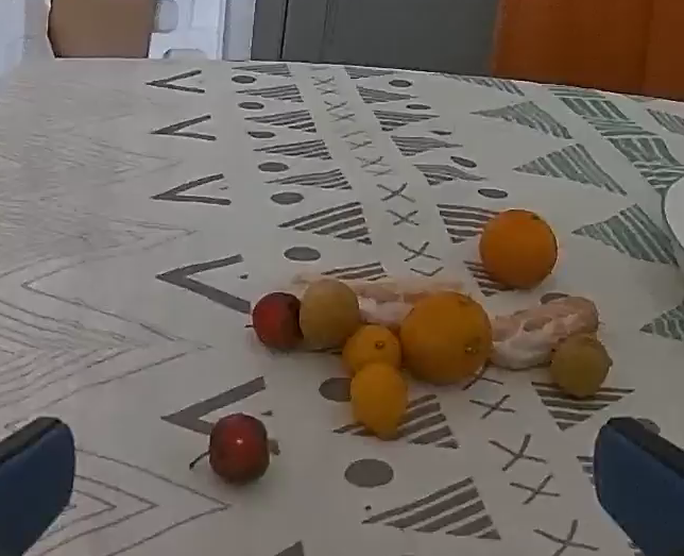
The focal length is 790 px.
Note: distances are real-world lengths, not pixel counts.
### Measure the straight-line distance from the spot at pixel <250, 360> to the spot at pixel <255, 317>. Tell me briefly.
Just about 0.019 m.

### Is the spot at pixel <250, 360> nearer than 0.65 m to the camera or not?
yep

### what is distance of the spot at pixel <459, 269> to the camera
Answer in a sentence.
It's about 0.418 m away.

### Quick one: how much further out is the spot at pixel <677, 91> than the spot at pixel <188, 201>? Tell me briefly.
Around 0.517 m, I think.

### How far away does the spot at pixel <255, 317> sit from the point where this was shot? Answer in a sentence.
Its depth is about 0.344 m.

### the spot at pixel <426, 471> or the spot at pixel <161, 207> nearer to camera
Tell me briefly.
Going with the spot at pixel <426, 471>.

